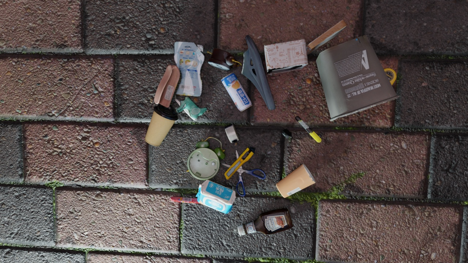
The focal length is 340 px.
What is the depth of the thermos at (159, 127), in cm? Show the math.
Opposite edges: (167, 107), (155, 146)
True size across the view ≈ 14.5 cm
Size in the image = √((167 - 155)² + (146 - 107)²) = 41 px
Distance = focal length · true size / size in the image = 340 · 14.5 / 41 = 120.2 cm
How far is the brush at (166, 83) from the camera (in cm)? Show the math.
Opposite edges: (174, 65), (160, 104)
True size across the view ≈ 14.5 cm
Size in the image = √((174 - 160)² + (104 - 65)²) = 41 px
Distance = focal length · true size / size in the image = 340 · 14.5 / 41 = 120.2 cm
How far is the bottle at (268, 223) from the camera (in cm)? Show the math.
Opposite edges: (237, 231), (291, 217)
True size across the view ≈ 19.9 cm
Size in the image = √((291 - 237)² + (231 - 217)²) = 56 px
Distance = focal length · true size / size in the image = 340 · 19.9 / 56 = 120.8 cm
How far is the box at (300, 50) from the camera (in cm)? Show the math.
Opposite edges: (264, 53), (346, 26)
True size across the view ≈ 28.1 cm
Size in the image = √((346 - 264)² + (53 - 26)²) = 86 px
Distance = focal length · true size / size in the image = 340 · 28.1 / 86 = 111.1 cm
